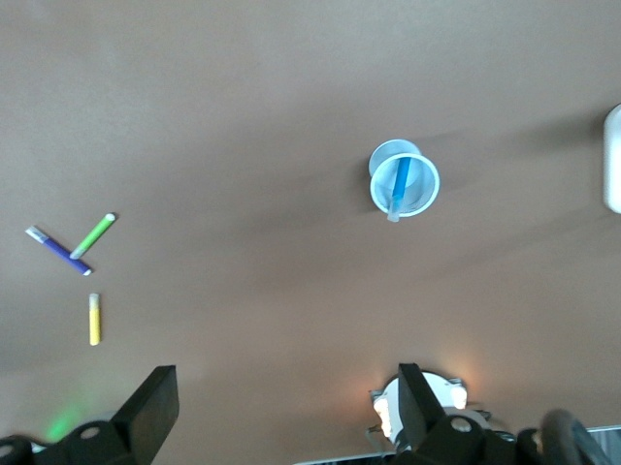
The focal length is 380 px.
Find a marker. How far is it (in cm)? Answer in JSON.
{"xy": [42, 237], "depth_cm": 69.3}
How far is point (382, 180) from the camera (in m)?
0.592
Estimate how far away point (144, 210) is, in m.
0.662
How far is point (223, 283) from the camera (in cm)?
71.3
